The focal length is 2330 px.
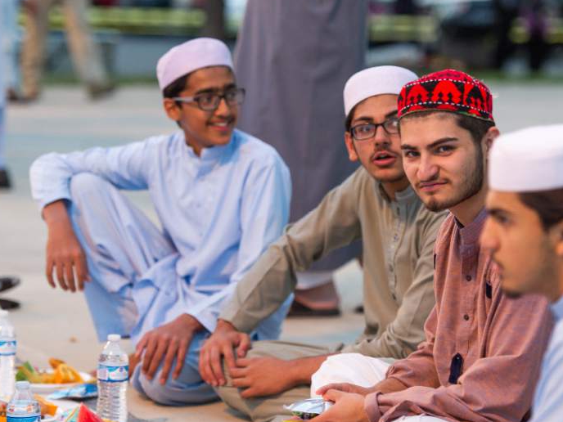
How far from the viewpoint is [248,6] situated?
1085cm

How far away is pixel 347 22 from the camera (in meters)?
10.7

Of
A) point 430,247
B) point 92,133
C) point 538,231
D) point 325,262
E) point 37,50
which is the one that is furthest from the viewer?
point 37,50

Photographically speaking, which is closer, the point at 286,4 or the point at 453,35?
the point at 286,4

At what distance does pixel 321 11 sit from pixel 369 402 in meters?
4.51

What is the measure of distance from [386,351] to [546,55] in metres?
29.5

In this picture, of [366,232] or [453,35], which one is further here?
[453,35]

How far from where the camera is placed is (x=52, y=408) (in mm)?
7974

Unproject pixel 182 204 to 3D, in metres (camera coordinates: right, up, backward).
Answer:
(-0.38, 0.02, -9.00)

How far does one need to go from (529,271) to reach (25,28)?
21.7 meters

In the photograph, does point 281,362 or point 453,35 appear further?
point 453,35

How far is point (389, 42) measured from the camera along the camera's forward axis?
36861 mm

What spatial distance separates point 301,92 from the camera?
10.7 metres

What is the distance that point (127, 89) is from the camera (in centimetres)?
2963

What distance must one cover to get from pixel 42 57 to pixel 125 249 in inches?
668

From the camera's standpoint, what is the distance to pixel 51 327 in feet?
34.1

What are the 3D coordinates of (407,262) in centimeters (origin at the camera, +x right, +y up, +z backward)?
(42, -17, -769)

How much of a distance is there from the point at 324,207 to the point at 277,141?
2450mm

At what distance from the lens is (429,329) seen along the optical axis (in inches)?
256

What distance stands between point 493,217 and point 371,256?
11.3 feet

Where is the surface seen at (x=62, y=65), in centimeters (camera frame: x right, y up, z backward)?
(-325, 215, -3452)

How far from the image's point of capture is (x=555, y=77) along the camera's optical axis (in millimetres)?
33890

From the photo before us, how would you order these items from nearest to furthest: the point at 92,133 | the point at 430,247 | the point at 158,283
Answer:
the point at 430,247, the point at 158,283, the point at 92,133
